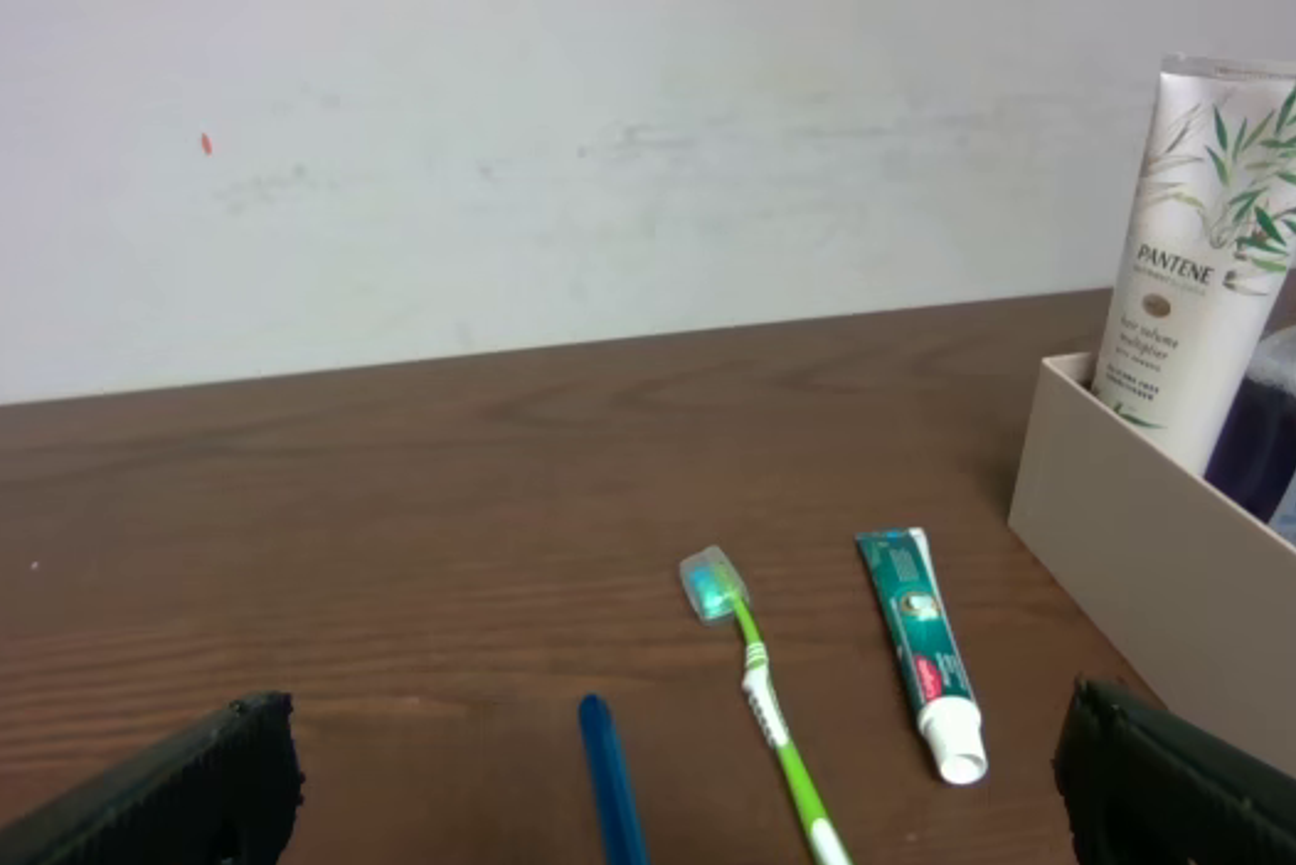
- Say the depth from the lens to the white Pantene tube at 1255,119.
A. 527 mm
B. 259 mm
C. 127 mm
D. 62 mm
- B
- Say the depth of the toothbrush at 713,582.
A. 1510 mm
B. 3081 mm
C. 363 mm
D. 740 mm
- C
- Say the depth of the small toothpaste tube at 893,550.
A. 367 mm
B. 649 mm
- A
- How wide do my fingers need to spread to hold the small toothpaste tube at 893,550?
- 23 mm
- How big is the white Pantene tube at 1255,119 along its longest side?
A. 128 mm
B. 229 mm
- A
